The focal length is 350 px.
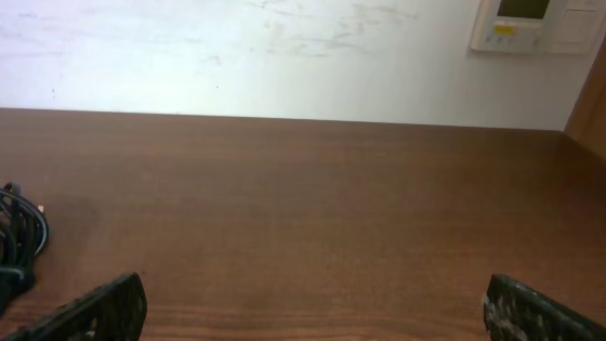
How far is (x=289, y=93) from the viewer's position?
60.4 centimetres

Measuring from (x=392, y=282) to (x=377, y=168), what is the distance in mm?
207

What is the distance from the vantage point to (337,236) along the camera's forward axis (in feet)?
1.21

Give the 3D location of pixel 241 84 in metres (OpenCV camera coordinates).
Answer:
(-0.102, -0.144, 0.592)

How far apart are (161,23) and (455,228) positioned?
50.4 cm

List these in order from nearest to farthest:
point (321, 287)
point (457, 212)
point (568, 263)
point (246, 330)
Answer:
point (246, 330)
point (321, 287)
point (568, 263)
point (457, 212)

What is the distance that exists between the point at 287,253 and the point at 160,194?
0.17 m

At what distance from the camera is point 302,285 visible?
0.31 metres

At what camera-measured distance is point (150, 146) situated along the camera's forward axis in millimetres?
511

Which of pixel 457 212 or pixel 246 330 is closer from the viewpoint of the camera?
pixel 246 330

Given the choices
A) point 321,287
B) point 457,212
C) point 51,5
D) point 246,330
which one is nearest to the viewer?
point 246,330

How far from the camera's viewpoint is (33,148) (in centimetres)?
48.9

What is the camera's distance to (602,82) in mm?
593

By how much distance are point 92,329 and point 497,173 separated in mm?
543

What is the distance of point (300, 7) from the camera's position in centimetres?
53.0

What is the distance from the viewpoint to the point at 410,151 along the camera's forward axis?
0.55m

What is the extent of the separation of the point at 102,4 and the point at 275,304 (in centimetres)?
50.1

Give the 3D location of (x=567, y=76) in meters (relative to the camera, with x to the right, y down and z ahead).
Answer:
(0.480, -0.171, 0.609)

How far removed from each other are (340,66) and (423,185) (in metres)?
0.25

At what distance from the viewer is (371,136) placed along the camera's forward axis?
23.06 inches

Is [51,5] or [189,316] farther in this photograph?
[51,5]

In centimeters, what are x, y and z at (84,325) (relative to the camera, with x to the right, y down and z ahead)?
(-4.4, 3.1, 7.3)
